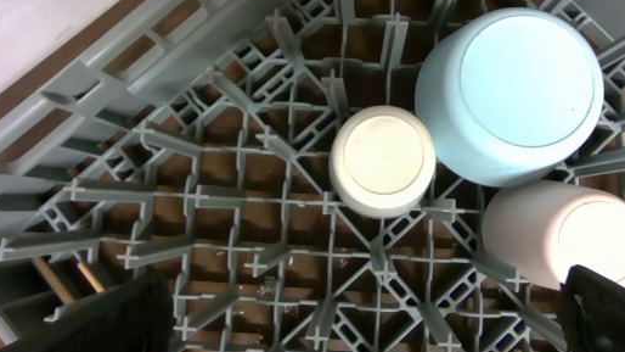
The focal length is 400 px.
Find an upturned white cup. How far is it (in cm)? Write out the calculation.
Location: (382, 161)
Edges: (330, 161), (435, 161)
Size in the image = 435 - 330 = 105 px
Physical size: about 6.0 cm
Distance = focal length * physical size / size in the image = 400 * 6.0 / 105 = 22.9 cm
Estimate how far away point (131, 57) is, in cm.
27.1
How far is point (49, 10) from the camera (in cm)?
30.4
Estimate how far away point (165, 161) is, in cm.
32.5
